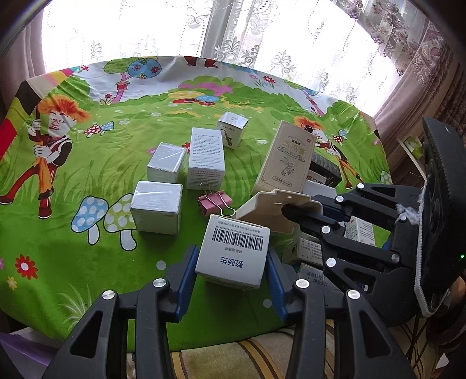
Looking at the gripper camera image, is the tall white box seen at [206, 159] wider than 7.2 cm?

No

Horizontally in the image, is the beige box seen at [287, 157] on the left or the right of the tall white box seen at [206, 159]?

Right

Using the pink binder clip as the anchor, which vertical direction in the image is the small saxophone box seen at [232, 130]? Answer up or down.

Up

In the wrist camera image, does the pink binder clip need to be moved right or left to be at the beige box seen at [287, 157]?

Right

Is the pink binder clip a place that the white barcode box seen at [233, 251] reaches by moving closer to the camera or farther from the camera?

Farther

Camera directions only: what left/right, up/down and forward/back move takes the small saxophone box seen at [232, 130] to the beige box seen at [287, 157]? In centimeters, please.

6.1 cm right, 5.6 cm down and 5.9 cm back

